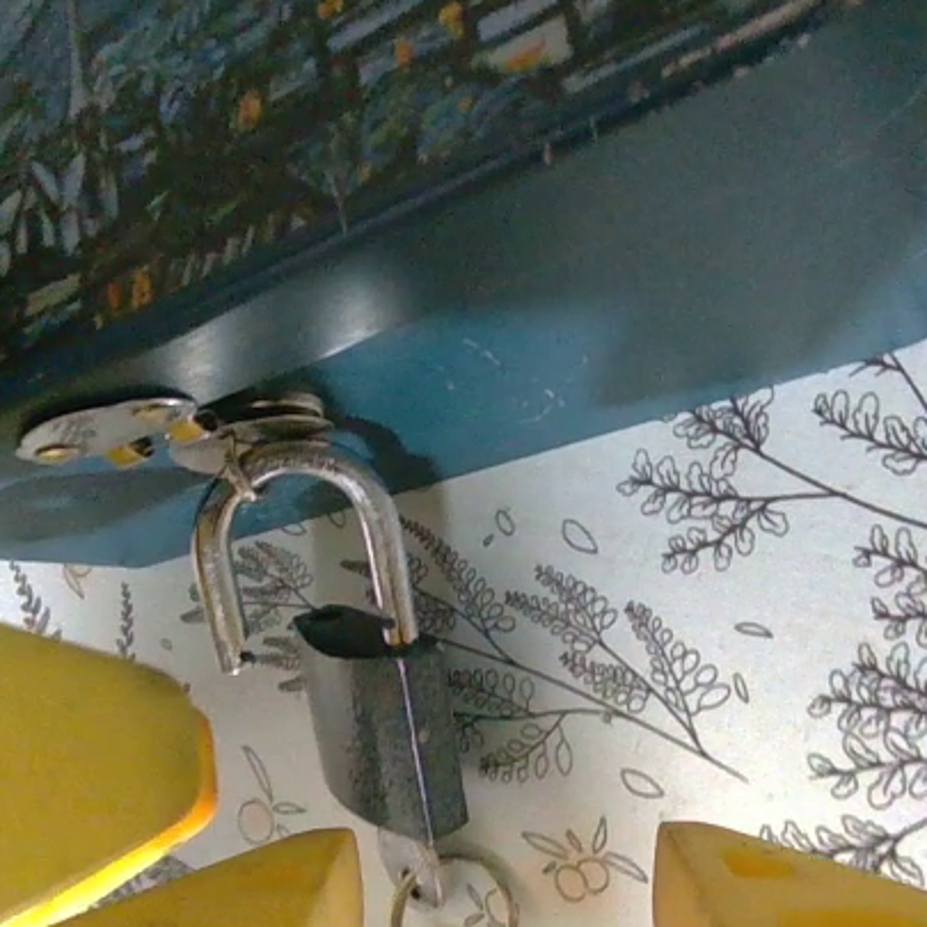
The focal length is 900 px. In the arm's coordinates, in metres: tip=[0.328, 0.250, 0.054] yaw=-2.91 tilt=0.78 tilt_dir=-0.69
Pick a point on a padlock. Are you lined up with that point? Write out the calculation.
Padlock: pixel (381, 738)
Where the gripper would land if lowered vertically: (646, 818)
Offset right in the image ≈ -0.032 m
Offset up in the image ≈ 0.012 m
Image right, in the arm's axes = (cos(yaw), sin(yaw)) = (cos(-2.91), sin(-2.91)) = (-0.973, -0.230)
Image up, in the arm's axes = (-sin(yaw), cos(yaw)) = (0.230, -0.973)
Move = offset right × image right + offset up × image up = -0.032 × (-0.973, -0.230) + 0.012 × (0.230, -0.973) = (0.034, -0.004) m
Target = tip + move = (0.328, 0.250) + (0.034, -0.004) = (0.362, 0.246) m
Length of the move = √(0.034² + (-0.004)²) = 0.034 m
Lined up (within 0.02 m)? 0.034 ≥ 0.02, so no
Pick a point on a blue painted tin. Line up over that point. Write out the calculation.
Blue painted tin: pixel (674, 257)
Where the gripper would land if lowered vertically: (646, 818)
Offset right in the image ≈ 0.026 m
Offset up in the image ≈ 0.057 m
Image right, in the arm's axes = (cos(yaw), sin(yaw)) = (cos(-2.91), sin(-2.91)) = (-0.973, -0.230)
Image up, in the arm's axes = (-sin(yaw), cos(yaw)) = (0.230, -0.973)
Move = offset right × image right + offset up × image up = 0.026 × (-0.973, -0.230) + 0.057 × (0.230, -0.973) = (-0.012, -0.061) m
Target = tip + move = (0.328, 0.250) + (-0.012, -0.061) = (0.316, 0.189) m
Length of the move = √((-0.012)² + (-0.061)²) = 0.062 m
Lined up before the move (within 0.02 m)? 0.062 ≥ 0.02, so no
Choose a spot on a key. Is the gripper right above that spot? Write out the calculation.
Key: pixel (410, 857)
Where the gripper would land if lowered vertically: (646, 818)
Offset right in the image ≈ -0.039 m
Offset up in the image ≈ -0.008 m
Image right, in the arm's axes = (cos(yaw), sin(yaw)) = (cos(-2.91), sin(-2.91)) = (-0.973, -0.230)
Image up, in the arm's axes = (-sin(yaw), cos(yaw)) = (0.230, -0.973)
Move = offset right × image right + offset up × image up = -0.039 × (-0.973, -0.230) + (-0.008) × (0.230, -0.973) = (0.036, 0.017) m
Target = tip + move = (0.328, 0.250) + (0.036, 0.017) = (0.364, 0.267) m
Length of the move = √(0.036² + 0.017²) = 0.040 m
Lined up (within 0.02 m)? 0.040 ≥ 0.02, so no
